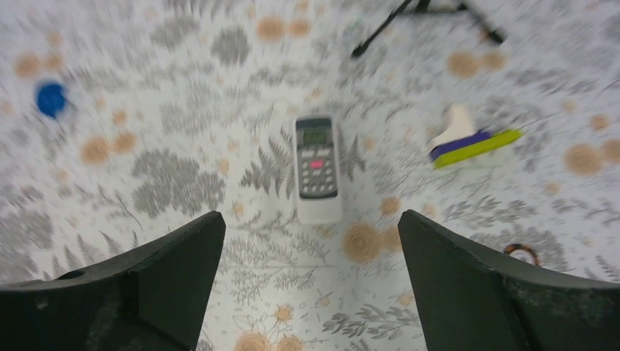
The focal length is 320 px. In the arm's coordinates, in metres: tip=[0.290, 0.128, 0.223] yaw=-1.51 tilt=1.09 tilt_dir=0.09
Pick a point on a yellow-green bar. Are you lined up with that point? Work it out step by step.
Yellow-green bar: at (476, 146)
Going straight down, the gripper lands at: (327, 236)
Offset right in the picture ≈ 0.169 m
Offset up in the picture ≈ 0.096 m
Picture right, in the arm's axes = (cos(yaw), sin(yaw)) = (cos(-1.51), sin(-1.51)) = (0.061, -0.998)
Picture up, in the arm's axes = (-sin(yaw), cos(yaw)) = (0.998, 0.061)
Move = offset right * picture right + offset up * picture up = 0.169 * (0.061, -0.998) + 0.096 * (0.998, 0.061) = (0.106, -0.163) m
New position = tip + move = (0.290, 0.128) + (0.106, -0.163) = (0.396, -0.035) m
Length of the move = sqrt(0.106^2 + (-0.163)^2) = 0.194 m
Lined up (within 0.02 m)? 0.194 >= 0.02, so no
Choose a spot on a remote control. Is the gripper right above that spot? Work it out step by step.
Remote control: at (318, 168)
Going straight down, the gripper lands at: (327, 236)
Offset right in the picture ≈ -0.008 m
Offset up in the picture ≈ 0.079 m
Picture right, in the arm's axes = (cos(yaw), sin(yaw)) = (cos(-1.51), sin(-1.51)) = (0.061, -0.998)
Picture up, in the arm's axes = (-sin(yaw), cos(yaw)) = (0.998, 0.061)
Move = offset right * picture right + offset up * picture up = -0.008 * (0.061, -0.998) + 0.079 * (0.998, 0.061) = (0.078, 0.013) m
New position = tip + move = (0.290, 0.128) + (0.078, 0.013) = (0.368, 0.141) m
Length of the move = sqrt(0.078^2 + 0.013^2) = 0.079 m
Lined up (within 0.02 m)? 0.079 >= 0.02, so no
